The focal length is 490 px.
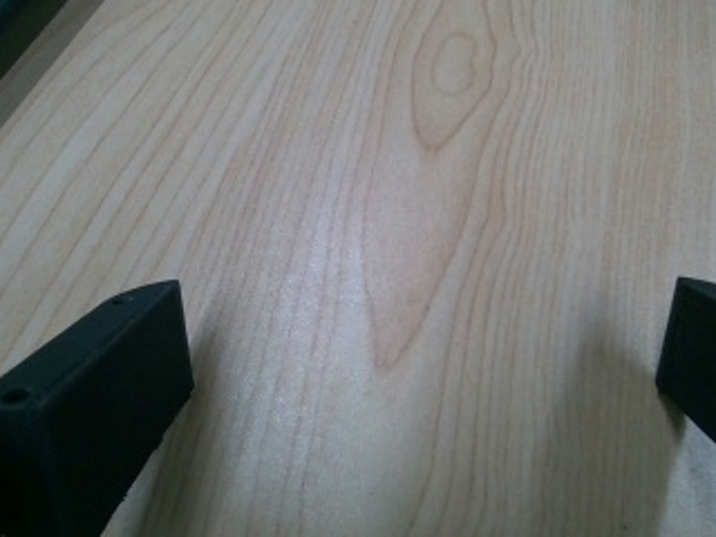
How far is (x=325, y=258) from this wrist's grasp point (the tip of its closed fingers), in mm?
30

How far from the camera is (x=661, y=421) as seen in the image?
0.097 meters

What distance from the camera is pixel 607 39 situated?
0.169 metres

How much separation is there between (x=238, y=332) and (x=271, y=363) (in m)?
0.011

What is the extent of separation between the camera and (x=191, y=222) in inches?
5.40

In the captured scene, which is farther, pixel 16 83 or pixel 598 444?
pixel 16 83

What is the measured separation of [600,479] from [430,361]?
0.045 metres

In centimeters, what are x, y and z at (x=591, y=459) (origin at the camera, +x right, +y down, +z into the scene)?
(5.3, 4.3, 10.8)

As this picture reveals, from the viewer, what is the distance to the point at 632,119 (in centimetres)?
15.2

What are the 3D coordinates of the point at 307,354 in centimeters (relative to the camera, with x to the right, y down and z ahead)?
(-1.2, 2.1, 12.0)

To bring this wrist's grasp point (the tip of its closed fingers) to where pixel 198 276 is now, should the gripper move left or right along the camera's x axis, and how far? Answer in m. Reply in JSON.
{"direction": "left", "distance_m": 0.053}

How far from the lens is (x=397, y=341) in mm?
121

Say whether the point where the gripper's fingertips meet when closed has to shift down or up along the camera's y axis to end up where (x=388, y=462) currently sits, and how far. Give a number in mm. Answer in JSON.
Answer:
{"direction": "down", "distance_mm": 36}

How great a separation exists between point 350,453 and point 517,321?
2.08 inches

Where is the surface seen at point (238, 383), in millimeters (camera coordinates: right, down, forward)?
(-27, 26, 109)

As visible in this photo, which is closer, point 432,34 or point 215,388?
point 215,388

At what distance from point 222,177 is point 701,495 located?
0.449 ft

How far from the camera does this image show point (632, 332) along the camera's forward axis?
0.396 ft

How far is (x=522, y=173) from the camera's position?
0.143 m

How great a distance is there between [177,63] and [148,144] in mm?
35

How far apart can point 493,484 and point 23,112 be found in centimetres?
17.5

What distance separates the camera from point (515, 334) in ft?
0.397

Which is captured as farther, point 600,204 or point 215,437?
point 600,204

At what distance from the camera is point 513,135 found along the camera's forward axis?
5.89 inches

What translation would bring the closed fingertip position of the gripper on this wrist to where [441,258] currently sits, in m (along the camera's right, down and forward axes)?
(0.010, -0.010, 0.018)
